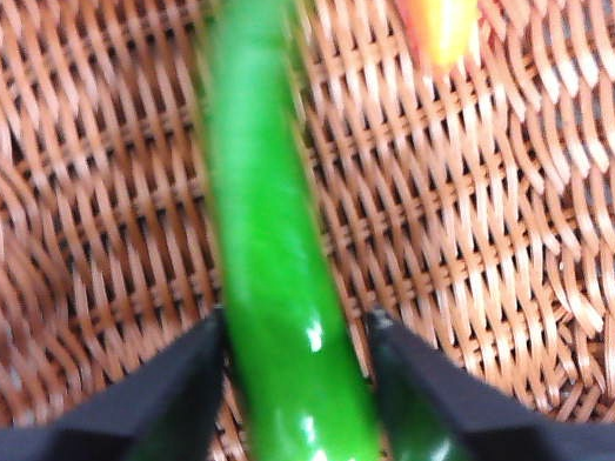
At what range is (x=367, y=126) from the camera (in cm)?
15.2

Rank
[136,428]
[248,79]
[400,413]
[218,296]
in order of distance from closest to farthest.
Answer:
1. [136,428]
2. [400,413]
3. [248,79]
4. [218,296]

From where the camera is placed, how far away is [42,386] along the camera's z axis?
9.1 cm

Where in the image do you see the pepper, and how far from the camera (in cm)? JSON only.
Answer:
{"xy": [272, 287], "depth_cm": 11.8}

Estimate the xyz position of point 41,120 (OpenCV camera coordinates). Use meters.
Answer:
(-0.071, -0.030, 0.142)

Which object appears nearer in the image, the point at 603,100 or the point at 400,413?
the point at 400,413

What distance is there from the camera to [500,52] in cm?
15.3

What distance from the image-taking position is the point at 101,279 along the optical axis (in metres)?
0.15

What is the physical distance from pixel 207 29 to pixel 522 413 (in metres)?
0.12

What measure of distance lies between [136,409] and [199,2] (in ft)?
0.35

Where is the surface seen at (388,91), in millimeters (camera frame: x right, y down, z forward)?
(23, -39, 150)

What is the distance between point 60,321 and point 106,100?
6.2 cm

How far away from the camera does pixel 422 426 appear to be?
3.67 inches

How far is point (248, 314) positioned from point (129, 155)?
61 millimetres

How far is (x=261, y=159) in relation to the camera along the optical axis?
0.406 ft

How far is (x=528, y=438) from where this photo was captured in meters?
0.09

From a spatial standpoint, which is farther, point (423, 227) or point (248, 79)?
point (423, 227)

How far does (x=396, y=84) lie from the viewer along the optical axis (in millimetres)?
150
